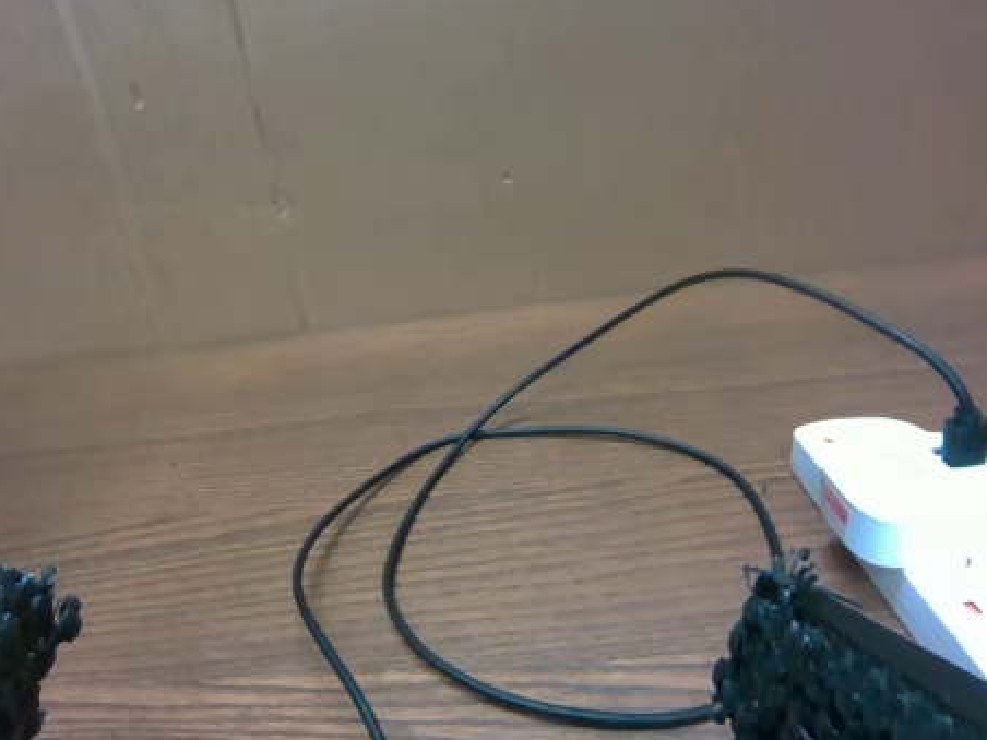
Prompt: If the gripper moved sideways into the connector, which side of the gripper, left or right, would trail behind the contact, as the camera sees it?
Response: Left.

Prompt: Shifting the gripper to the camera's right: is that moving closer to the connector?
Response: Yes.

